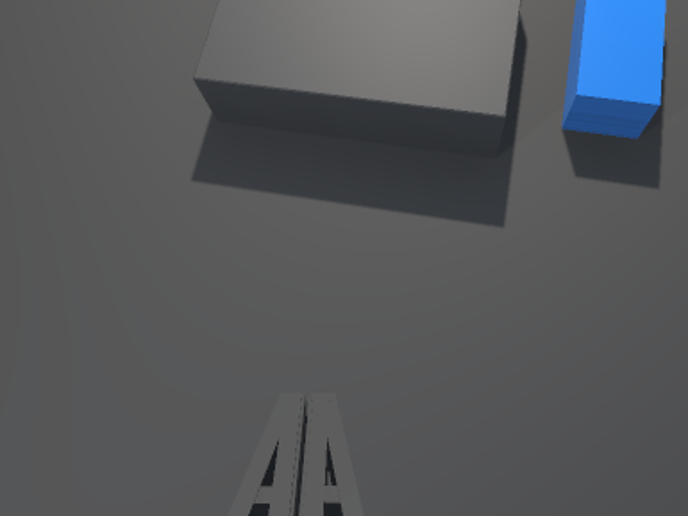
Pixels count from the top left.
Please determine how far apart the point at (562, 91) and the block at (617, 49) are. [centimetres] 4.3 centimetres
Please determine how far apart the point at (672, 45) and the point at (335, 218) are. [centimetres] 22.8 centimetres
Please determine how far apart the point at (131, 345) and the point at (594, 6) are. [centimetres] 31.5 centimetres
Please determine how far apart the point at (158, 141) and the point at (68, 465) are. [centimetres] 18.7 centimetres
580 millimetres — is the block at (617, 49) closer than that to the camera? yep
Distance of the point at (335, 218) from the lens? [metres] 0.360 metres
